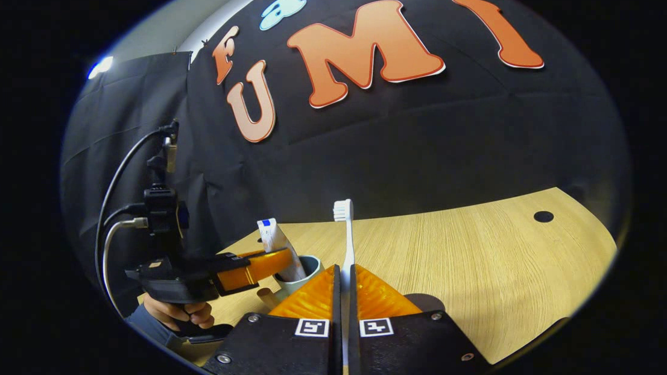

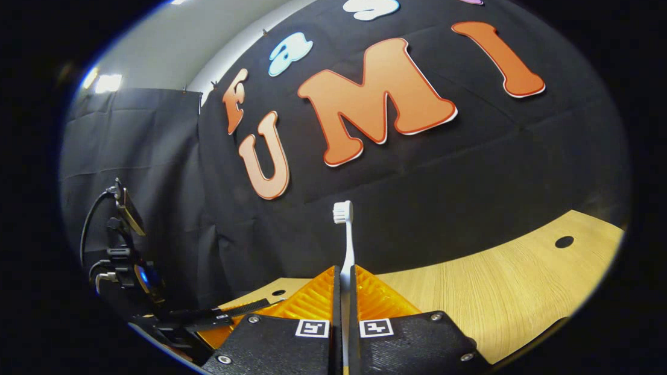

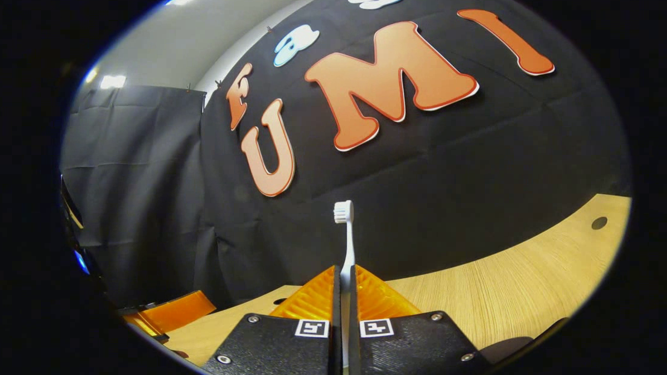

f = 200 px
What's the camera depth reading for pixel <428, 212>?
Approximately 39.6 cm
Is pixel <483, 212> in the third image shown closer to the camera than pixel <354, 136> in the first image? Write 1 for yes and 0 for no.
1
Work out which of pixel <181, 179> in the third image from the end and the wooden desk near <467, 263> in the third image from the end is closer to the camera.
The wooden desk near <467, 263> in the third image from the end
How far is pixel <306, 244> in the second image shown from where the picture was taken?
Approximately 68.4 cm
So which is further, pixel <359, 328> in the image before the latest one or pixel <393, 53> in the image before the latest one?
Pixel <393, 53> in the image before the latest one
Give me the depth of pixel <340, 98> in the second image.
Approximately 50.0 cm
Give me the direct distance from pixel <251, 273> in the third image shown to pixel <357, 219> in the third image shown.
Approximately 64.1 cm
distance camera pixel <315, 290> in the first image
Approximately 10.8 cm
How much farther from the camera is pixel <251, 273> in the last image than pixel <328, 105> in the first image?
25.4 cm
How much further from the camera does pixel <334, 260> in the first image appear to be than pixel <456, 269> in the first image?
Approximately 19.5 cm
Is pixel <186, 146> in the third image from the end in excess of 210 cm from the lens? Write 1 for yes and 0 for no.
0
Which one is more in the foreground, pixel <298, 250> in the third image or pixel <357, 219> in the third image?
Pixel <357, 219> in the third image
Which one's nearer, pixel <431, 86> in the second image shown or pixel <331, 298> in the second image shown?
Pixel <331, 298> in the second image shown
